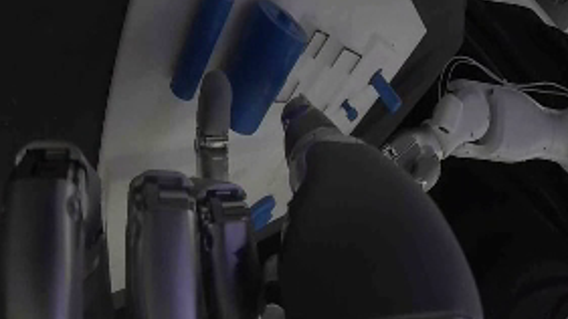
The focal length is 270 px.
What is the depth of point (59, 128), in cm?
11.8
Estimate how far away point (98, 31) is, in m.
0.10
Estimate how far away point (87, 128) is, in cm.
13.1
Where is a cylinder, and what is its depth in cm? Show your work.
Position in the image: (271, 41)
Edges: (233, 55), (284, 84)
Size in the image = √((284 − 233)² + (84 − 55)²) = 59 px
Physical size ≈ 3.1 cm
Depth = focal length × physical size ÷ size in the image = 270 × 3.1 ÷ 59 = 14.2 cm
